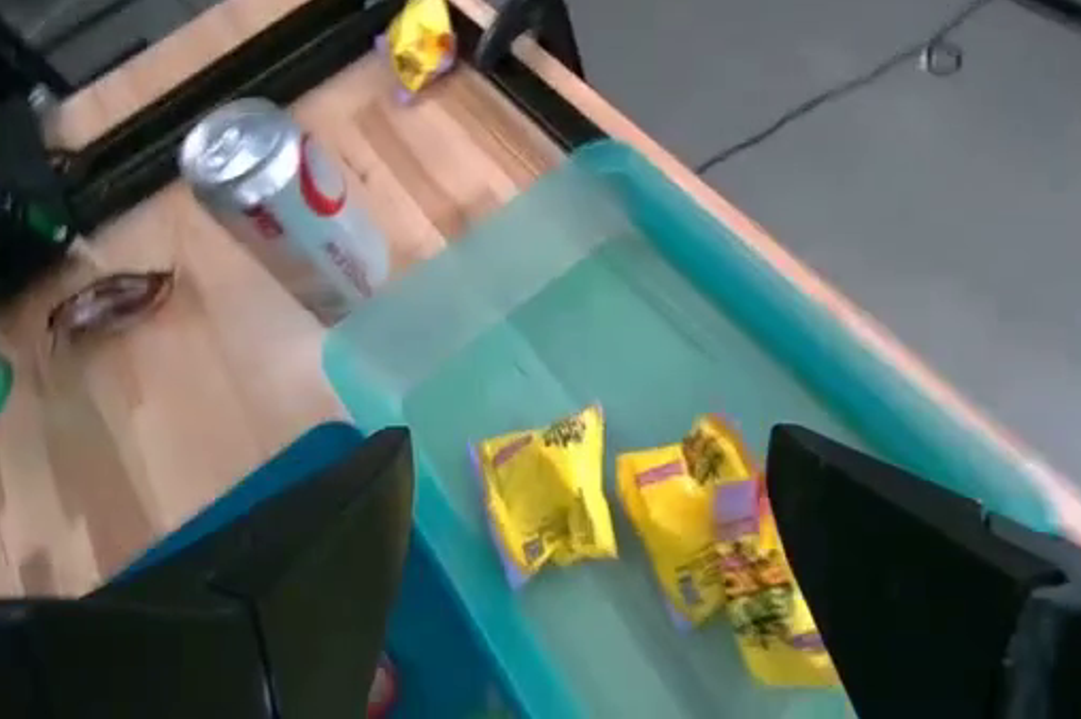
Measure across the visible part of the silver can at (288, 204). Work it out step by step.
True size ≈ 6.4 cm
Edges: (247, 246), (336, 157)
Apparent size = √((336 − 247)² + (246 − 157)²) = 126 px
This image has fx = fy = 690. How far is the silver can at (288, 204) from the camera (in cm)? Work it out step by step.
Distance = focal length × true size / apparent size = 690 × 6.4 / 126 = 35.0 cm
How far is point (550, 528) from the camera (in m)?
0.32
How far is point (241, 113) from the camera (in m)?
0.34
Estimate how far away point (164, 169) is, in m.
0.52
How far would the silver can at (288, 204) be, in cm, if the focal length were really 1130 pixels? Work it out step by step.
Distance = focal length × true size / apparent size = 1130 × 6.4 / 126 = 57.4 cm
